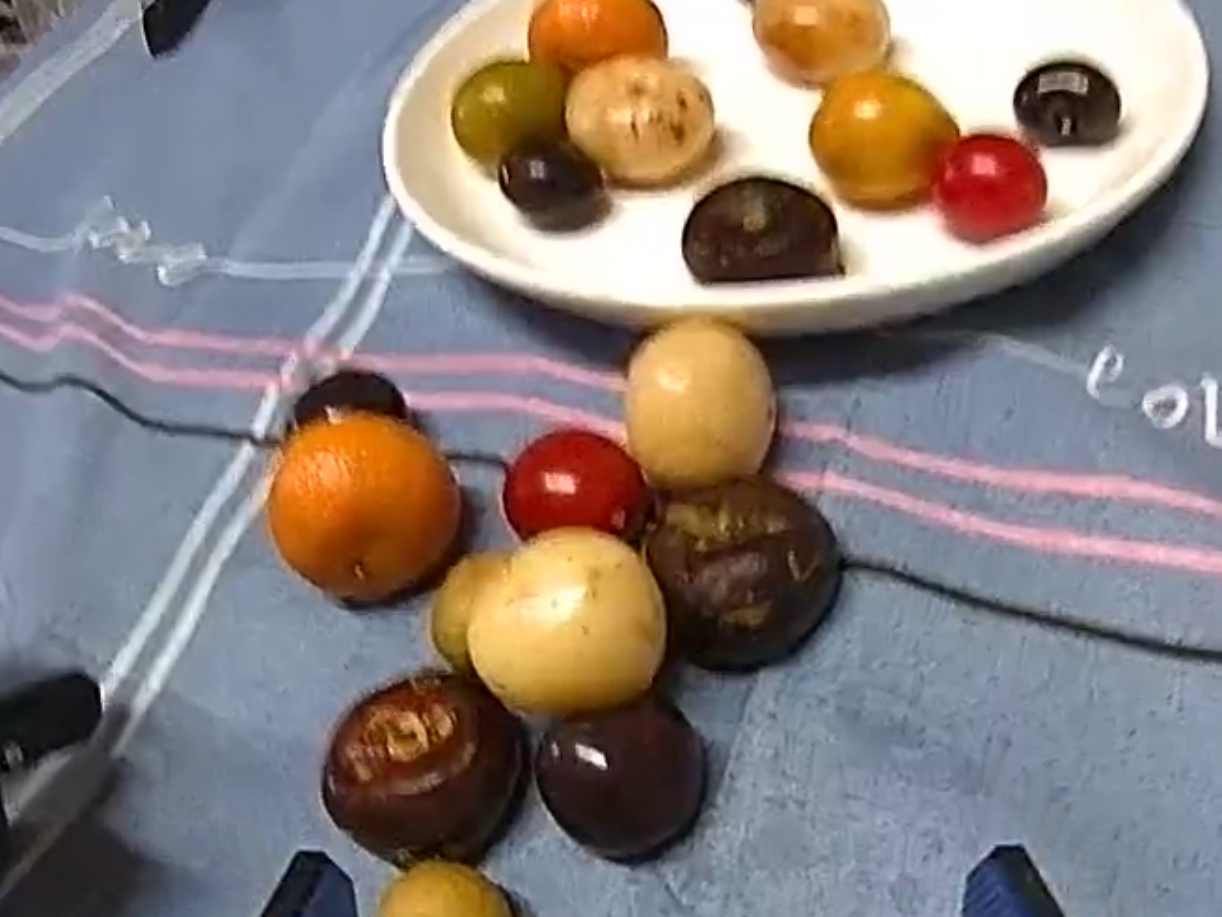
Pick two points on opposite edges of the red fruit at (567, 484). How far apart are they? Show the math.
Actual span ≈ 3.3 cm
Endpoints: (503, 484), (649, 484)
Apparent span = 649 − 503 = 146 px
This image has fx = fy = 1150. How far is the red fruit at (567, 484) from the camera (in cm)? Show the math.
Depth = focal length × actual span / apparent span = 1150 × 3.3 / 146 = 26.0 cm
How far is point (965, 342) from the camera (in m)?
0.277
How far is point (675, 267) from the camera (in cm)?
31.2
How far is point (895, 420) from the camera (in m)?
0.270
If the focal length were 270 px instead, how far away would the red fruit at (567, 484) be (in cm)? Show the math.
Depth = focal length × actual span / apparent span = 270 × 3.3 / 146 = 6.1 cm
